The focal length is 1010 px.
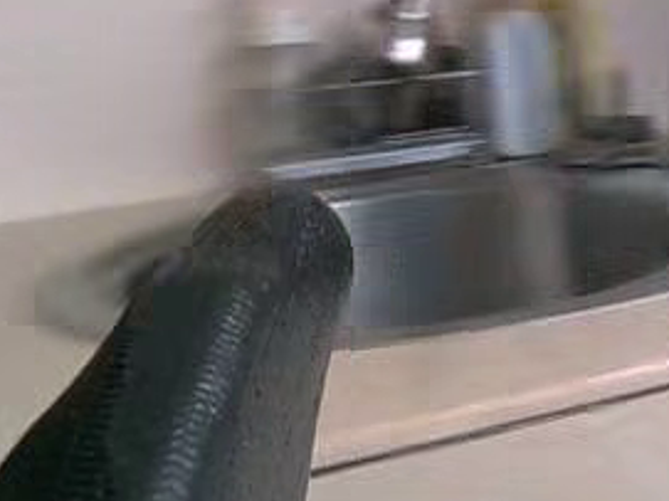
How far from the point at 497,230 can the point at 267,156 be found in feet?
0.683

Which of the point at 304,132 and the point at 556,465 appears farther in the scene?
the point at 304,132

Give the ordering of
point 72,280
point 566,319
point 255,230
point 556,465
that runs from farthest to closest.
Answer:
1. point 72,280
2. point 566,319
3. point 556,465
4. point 255,230

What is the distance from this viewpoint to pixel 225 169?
0.929 meters

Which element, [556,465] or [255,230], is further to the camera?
[556,465]

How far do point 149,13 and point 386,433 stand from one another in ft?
2.033

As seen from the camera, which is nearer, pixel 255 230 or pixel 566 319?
pixel 255 230

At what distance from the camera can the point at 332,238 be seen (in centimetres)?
10.2

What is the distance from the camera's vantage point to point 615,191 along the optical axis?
780mm

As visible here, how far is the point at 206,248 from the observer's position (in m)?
0.087

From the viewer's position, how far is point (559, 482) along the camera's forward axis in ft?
1.215

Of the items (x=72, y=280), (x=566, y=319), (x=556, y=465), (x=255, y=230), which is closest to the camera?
(x=255, y=230)

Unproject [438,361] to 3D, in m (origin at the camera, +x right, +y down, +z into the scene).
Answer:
(0.043, 0.045, 0.420)

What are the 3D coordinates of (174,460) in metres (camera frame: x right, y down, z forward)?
(-0.009, 0.012, 0.065)

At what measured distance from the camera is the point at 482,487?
1.192 feet

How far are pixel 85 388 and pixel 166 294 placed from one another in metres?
0.011

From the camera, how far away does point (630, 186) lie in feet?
2.545

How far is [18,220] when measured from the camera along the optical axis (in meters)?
0.908

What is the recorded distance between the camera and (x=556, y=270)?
82.3cm

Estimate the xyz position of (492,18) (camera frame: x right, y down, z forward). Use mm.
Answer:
(144, -213, 906)

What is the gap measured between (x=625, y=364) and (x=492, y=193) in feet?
1.522

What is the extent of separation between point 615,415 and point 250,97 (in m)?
0.585

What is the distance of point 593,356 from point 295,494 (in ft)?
1.073
